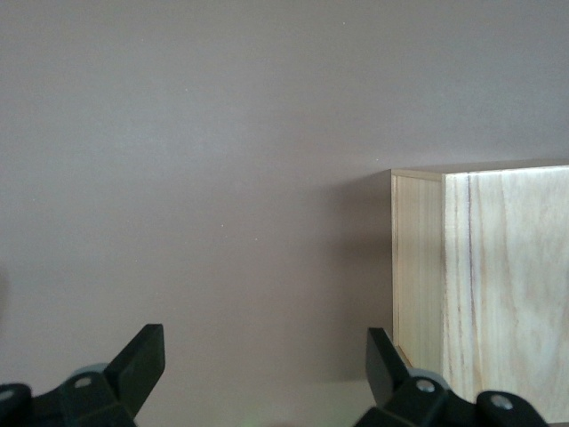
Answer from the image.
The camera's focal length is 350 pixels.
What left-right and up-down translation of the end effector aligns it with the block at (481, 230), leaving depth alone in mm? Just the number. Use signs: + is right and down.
[245, -24]

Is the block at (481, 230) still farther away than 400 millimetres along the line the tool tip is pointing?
No.

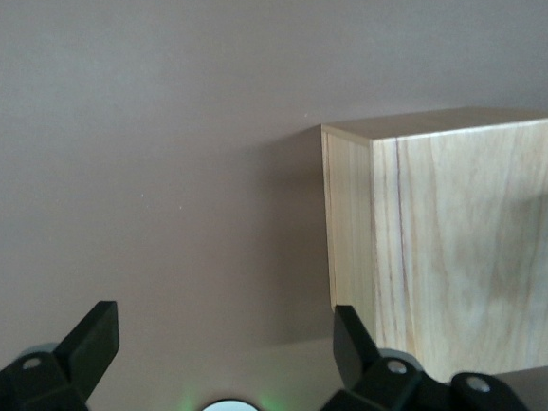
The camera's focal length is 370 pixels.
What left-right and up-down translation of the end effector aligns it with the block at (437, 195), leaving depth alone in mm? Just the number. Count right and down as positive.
[229, -30]

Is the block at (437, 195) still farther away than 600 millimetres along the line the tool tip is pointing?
No.

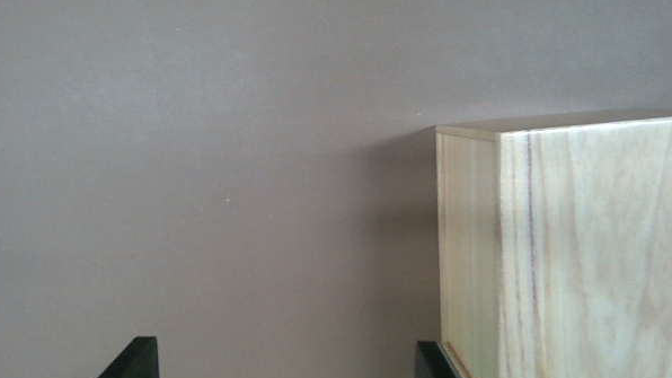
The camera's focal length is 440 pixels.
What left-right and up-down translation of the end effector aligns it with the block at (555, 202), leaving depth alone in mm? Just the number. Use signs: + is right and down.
[251, -37]

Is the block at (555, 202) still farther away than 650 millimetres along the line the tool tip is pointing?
No.

